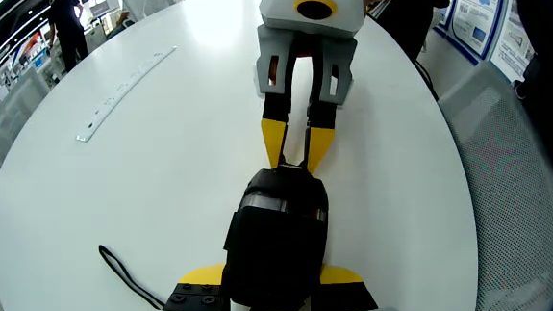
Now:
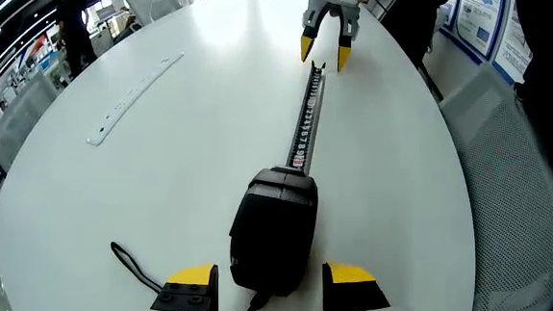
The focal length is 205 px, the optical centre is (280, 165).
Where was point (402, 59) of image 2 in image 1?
[399, 58]
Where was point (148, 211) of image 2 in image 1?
[137, 213]
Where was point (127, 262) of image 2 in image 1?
[116, 267]
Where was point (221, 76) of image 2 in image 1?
[214, 71]
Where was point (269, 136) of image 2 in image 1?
hidden
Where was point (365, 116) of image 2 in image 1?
[364, 114]
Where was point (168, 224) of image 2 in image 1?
[158, 228]
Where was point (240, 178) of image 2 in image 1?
[234, 178]
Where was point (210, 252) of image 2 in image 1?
[203, 258]
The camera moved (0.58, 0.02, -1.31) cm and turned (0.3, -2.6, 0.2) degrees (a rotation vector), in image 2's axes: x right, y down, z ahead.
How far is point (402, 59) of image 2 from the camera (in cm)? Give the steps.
In image 1: (399, 58)
Lens distortion: too large to triangulate
Depth by eye ≈ 41.8 cm
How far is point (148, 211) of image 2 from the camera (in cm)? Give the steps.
In image 1: (137, 213)
Lens distortion: too large to triangulate
Depth by eye ≈ 18.5 cm
